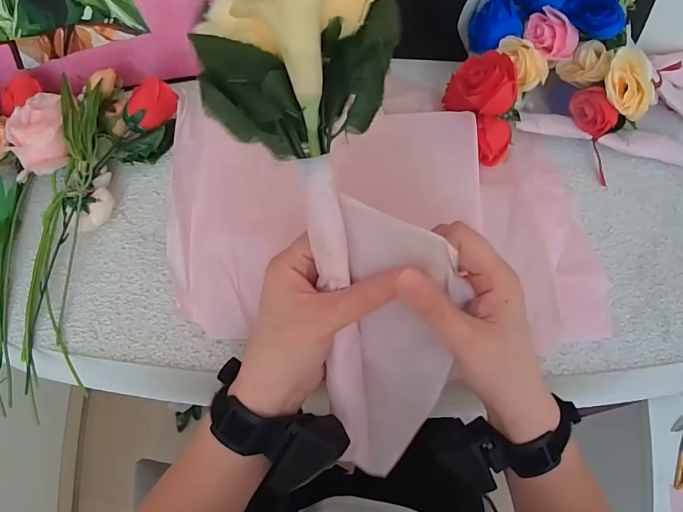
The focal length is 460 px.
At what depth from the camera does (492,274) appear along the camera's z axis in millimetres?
253

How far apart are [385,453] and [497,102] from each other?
0.317 m

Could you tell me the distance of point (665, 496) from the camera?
1.866ft

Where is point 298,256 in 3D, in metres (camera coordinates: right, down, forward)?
(-0.027, 0.000, 0.298)

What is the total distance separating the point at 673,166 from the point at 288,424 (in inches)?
20.47

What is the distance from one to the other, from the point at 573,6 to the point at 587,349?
0.327 meters

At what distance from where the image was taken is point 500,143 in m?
0.415

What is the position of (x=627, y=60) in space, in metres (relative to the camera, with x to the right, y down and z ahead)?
(0.292, -0.189, 0.368)

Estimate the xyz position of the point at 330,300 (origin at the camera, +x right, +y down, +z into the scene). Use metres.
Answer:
(-0.006, 0.027, 0.278)

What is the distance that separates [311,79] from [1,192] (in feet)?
1.264

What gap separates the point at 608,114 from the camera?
0.399 metres

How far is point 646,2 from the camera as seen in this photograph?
1.265 feet

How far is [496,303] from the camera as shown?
254 millimetres

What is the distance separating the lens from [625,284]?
390 millimetres

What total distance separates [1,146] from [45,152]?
6.2cm

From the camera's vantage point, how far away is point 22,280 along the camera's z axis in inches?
15.16

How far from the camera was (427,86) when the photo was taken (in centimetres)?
47.4
